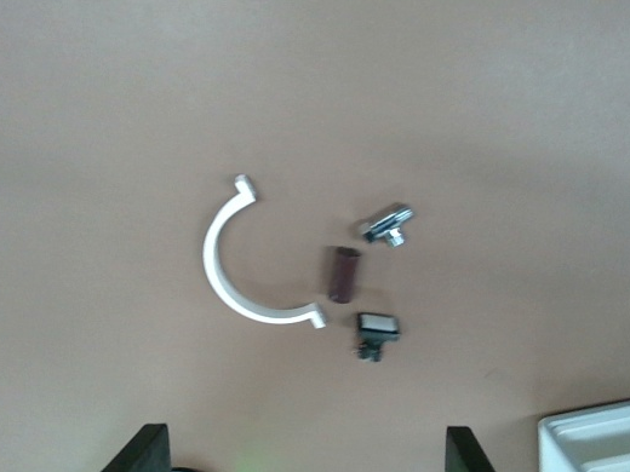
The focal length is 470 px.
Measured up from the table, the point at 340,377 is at 0.0 centimeters.
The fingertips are 38.8 centimeters off the table.
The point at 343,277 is 2.4 centimeters above the table.
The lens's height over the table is 51.3 centimeters.
